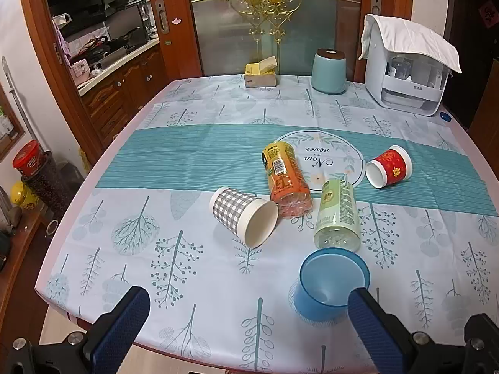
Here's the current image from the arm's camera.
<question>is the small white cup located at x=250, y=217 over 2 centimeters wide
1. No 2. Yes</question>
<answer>2</answer>
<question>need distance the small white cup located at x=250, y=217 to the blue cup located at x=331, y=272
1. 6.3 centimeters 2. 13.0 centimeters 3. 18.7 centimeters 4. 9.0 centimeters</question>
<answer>2</answer>
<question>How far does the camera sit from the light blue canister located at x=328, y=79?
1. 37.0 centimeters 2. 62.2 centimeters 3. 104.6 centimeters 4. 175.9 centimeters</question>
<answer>2</answer>
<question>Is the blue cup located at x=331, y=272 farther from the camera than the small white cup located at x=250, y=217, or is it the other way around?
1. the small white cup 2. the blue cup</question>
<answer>1</answer>
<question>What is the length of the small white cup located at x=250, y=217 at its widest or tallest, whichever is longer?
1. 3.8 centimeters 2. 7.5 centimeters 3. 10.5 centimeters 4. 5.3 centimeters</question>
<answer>3</answer>
